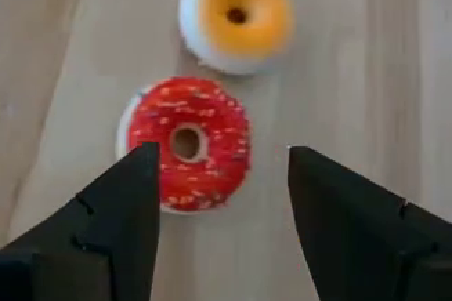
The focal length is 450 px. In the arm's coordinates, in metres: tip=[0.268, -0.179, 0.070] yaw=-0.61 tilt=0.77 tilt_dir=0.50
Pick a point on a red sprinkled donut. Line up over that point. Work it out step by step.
Red sprinkled donut: pixel (187, 142)
Where the gripper would land: (143, 190)
Gap right in the image ≈ 0.012 m
Gap up in the image ≈ 0.017 m
Image right, in the arm's axes = (cos(yaw), sin(yaw)) = (cos(-0.61), sin(-0.61)) = (0.820, -0.573)
Image up, in the arm's axes = (-sin(yaw), cos(yaw)) = (0.573, 0.820)
Move = gap right × image right + gap up × image up = 0.012 × (0.820, -0.573) + 0.017 × (0.573, 0.820) = (0.020, 0.007) m
Goal = tip + move = (0.268, -0.179) + (0.020, 0.007) = (0.288, -0.172) m
Length of the move = √(0.020² + 0.007²) = 0.021 m
Lined up to begin with (within 0.02 m)? 0.021 ≥ 0.02, so no
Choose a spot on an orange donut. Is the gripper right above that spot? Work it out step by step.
Orange donut: pixel (237, 13)
Where the gripper would land: (143, 190)
Gap right in the image ≈ 0.031 m
Gap up in the image ≈ 0.072 m
Image right, in the arm's axes = (cos(yaw), sin(yaw)) = (cos(-0.61), sin(-0.61)) = (0.820, -0.573)
Image up, in the arm's axes = (-sin(yaw), cos(yaw)) = (0.573, 0.820)
Move = gap right × image right + gap up × image up = 0.031 × (0.820, -0.573) + 0.072 × (0.573, 0.820) = (0.067, 0.041) m
Goal = tip + move = (0.268, -0.179) + (0.067, 0.041) = (0.335, -0.138) m
Length of the move = √(0.067² + 0.041²) = 0.079 m
Lined up (within 0.02 m)? 0.079 ≥ 0.02, so no
